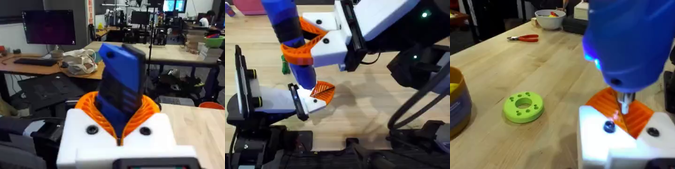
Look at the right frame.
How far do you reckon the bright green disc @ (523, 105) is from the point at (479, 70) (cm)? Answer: Approximately 23.3 centimetres.
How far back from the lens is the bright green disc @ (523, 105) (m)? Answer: Approximately 0.406 metres.
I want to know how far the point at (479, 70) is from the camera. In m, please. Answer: Approximately 0.540 metres.
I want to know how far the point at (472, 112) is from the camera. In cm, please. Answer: Approximately 39.2 centimetres.
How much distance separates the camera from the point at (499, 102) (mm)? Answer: Approximately 419 millimetres.
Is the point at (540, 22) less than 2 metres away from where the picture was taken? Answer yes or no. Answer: Yes.
